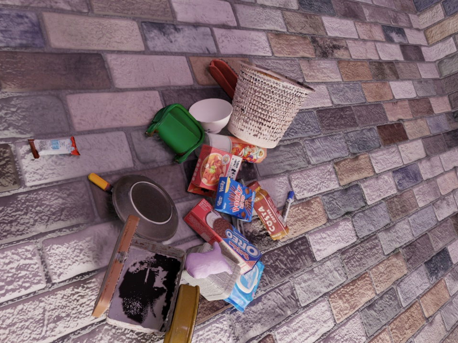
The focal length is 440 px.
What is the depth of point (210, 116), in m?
1.157
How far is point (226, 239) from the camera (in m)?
1.056
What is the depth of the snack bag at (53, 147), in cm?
91.3
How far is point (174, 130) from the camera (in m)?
1.075
